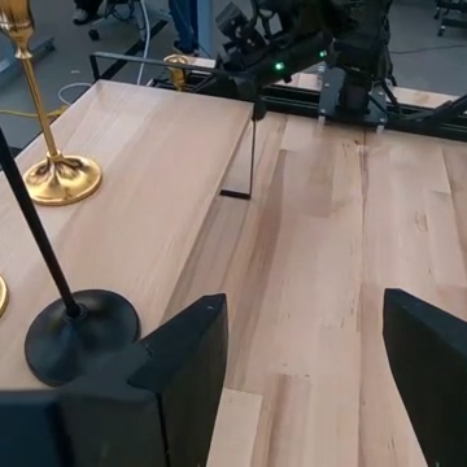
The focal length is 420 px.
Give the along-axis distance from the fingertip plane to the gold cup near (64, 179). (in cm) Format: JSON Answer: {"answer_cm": 26.2}
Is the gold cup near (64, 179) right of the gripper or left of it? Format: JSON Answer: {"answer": "left"}
